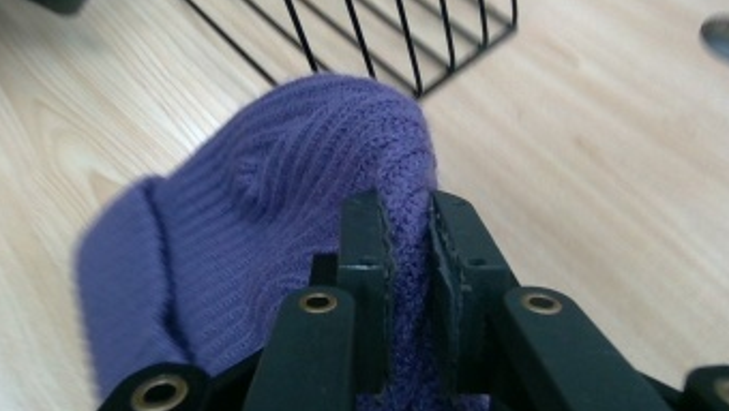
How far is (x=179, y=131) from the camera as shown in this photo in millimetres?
280

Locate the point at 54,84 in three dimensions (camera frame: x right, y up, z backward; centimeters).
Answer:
(-19.9, 7.8, -29.5)

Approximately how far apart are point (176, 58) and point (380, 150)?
0.245 meters

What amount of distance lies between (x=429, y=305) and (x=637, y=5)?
351mm

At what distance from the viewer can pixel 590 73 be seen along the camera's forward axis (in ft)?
1.006

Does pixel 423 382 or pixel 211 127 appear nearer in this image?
pixel 423 382

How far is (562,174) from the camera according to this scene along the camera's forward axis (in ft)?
0.888

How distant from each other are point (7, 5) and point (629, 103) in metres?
0.432

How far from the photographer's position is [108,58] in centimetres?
30.6

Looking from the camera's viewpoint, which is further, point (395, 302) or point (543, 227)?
point (543, 227)

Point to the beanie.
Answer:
(275,189)

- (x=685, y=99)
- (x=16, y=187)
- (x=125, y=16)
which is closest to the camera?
(x=16, y=187)

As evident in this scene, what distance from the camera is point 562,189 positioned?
0.874ft

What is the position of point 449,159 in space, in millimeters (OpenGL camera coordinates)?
(50, 27, -274)

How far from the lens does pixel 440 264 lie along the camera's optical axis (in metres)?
0.087

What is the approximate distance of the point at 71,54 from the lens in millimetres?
308

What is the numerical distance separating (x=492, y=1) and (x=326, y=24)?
0.400ft

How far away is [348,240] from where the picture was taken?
84 mm
